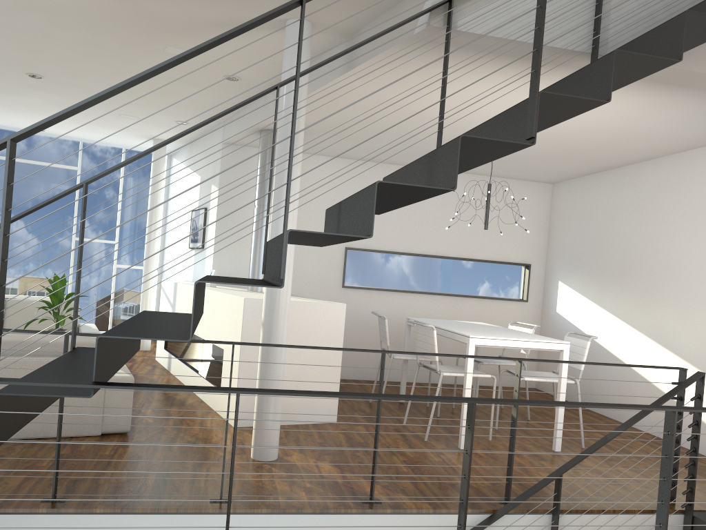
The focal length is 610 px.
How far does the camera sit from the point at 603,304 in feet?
18.1

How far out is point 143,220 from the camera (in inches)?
311

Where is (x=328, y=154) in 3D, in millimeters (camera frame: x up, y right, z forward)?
(1231, -239, 5972)

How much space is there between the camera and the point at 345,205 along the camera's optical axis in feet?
7.36

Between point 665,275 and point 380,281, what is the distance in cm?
264

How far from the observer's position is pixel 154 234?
22.8ft

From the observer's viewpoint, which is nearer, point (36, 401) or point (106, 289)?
point (36, 401)

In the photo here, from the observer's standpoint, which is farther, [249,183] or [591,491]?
[249,183]

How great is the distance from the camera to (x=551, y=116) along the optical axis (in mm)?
2139

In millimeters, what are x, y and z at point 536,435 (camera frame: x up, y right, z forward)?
(-1120, 1337, 4447)

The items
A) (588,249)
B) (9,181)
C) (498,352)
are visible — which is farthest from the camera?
(498,352)

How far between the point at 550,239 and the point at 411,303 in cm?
166

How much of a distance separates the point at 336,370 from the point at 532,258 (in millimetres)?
3143

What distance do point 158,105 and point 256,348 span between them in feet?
8.78

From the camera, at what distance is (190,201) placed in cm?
683

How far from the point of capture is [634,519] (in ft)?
9.98

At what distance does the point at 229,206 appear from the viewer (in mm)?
5873

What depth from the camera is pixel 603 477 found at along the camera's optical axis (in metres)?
3.55

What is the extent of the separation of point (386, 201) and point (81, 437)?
2.39 m

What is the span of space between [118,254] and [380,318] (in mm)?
4356

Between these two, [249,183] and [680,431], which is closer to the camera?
[680,431]

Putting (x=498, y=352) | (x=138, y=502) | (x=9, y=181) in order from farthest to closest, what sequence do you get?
1. (x=498, y=352)
2. (x=138, y=502)
3. (x=9, y=181)

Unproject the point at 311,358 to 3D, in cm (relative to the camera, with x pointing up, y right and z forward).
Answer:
(-53, -28, 421)
